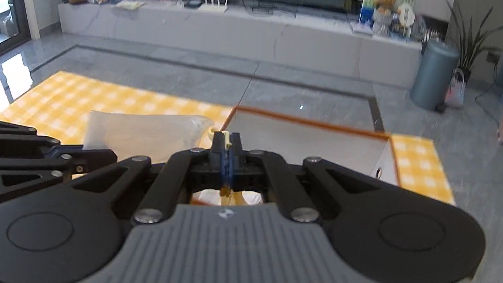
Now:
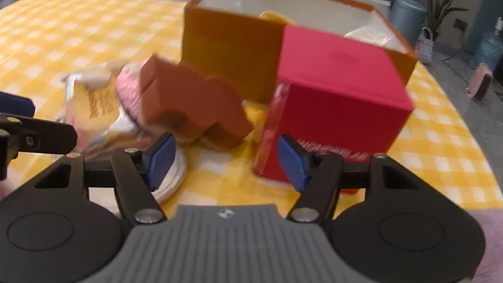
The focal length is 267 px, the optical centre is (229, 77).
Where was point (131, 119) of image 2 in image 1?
out of view
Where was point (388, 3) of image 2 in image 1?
[420, 47]
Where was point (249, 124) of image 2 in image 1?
out of view
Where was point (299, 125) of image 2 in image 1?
out of view
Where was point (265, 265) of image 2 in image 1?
on the gripper
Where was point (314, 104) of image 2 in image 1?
out of view
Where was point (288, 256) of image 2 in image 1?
on the gripper
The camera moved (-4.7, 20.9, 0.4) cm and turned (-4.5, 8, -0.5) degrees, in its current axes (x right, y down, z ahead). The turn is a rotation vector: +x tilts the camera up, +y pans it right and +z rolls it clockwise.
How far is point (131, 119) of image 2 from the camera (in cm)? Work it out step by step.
Same point in image 1: out of view, so can't triangulate
Depth by eye ≈ 24.9 cm
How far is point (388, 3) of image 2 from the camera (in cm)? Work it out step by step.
Same point in image 1: (420, 47)
Lens distortion: too large to triangulate
Depth by eye ≈ 158.1 cm
